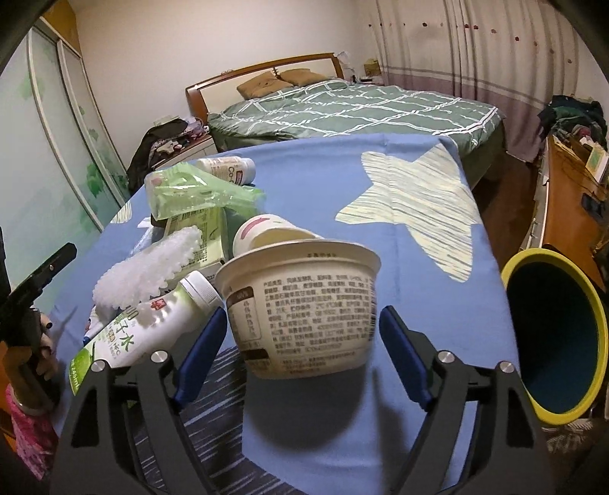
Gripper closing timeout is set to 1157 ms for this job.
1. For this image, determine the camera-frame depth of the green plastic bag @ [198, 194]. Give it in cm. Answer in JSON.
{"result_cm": 20}
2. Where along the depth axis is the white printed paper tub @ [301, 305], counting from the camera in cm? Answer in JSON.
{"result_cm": 9}
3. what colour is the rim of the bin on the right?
The bin's rim is yellow.
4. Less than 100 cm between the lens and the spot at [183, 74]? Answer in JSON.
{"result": false}
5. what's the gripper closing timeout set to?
The gripper closing timeout is 1157 ms.
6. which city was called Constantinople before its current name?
Istanbul was formerly called Constantinople.
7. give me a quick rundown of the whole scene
It's a bedroom with a table in front, covered by a blue cloth with pale star shapes, and a printed white tub sits between the gripper fingers. Other containers, a bottle and some green plastic are piled to the left of it. Behind are a made bed, patterned curtains, a sliding-door wardrobe and a wooden surface with clutter on it.
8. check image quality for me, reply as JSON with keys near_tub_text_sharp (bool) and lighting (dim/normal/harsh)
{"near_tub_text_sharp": true, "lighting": "normal"}
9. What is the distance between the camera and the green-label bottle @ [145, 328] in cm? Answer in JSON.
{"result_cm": 13}
